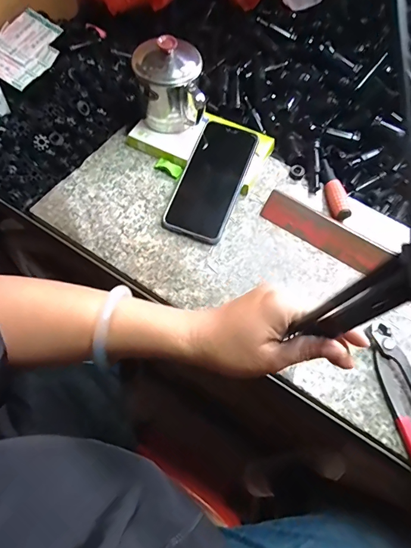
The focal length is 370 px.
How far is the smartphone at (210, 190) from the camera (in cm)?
46.3
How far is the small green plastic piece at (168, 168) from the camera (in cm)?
48.7
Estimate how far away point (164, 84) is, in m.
0.419
